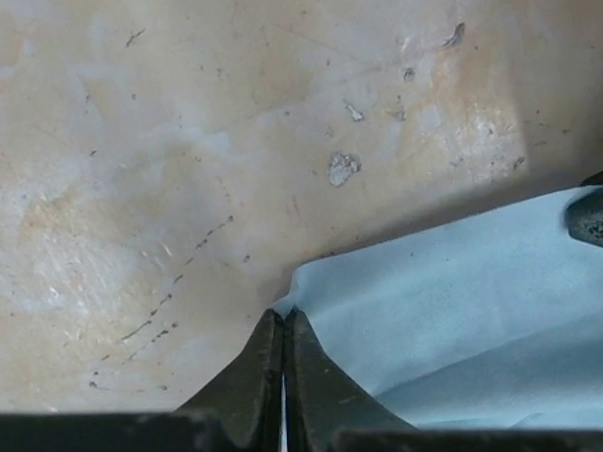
Prompt: camera to the spot at pixel 202,200 distance pls
Give it in millimeters. A rough figure will do. Digits only.
Response: 141

Prompt: From the camera's point of view, is the spot at pixel 88,316 more than 400 mm away?
Response: No.

Prompt: Please compute the straight-line distance between the spot at pixel 502,78 and the spot at pixel 202,200. Give it in millimeters. A rough figure will do. Digits only.
Response: 85

